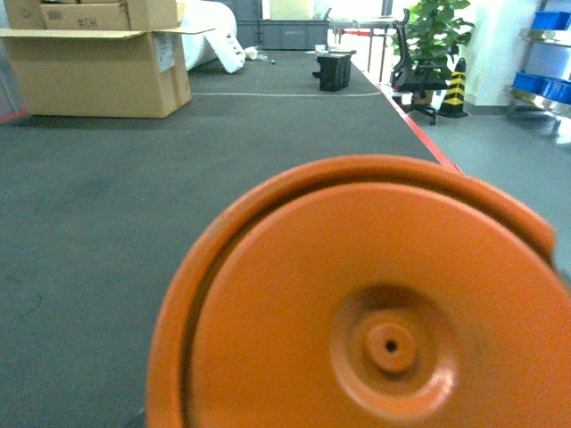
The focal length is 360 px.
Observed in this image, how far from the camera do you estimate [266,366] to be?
7.3cm

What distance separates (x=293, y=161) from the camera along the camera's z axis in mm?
842

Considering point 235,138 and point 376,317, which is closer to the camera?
point 376,317

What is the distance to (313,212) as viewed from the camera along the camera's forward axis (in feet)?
0.253

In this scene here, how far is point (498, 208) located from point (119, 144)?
3.323ft

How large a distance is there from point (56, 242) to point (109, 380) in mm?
299

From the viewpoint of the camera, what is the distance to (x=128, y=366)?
363 millimetres

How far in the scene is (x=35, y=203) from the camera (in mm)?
659

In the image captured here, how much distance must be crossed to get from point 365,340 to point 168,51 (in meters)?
1.282

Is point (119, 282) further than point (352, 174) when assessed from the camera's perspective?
Yes

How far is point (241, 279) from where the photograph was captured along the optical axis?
76 millimetres

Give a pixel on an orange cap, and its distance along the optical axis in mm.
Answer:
(375, 304), 76 mm

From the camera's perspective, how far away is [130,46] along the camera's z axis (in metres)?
1.031

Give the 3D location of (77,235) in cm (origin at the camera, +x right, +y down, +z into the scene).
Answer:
(-34.1, 2.2, 56.5)

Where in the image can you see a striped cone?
[455,87]

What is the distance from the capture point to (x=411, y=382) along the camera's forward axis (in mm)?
71

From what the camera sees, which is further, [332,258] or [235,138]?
[235,138]

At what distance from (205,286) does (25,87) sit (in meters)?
1.404

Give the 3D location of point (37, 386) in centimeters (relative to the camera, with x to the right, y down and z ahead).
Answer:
(-24.6, 15.9, 34.4)

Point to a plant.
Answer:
(428, 37)
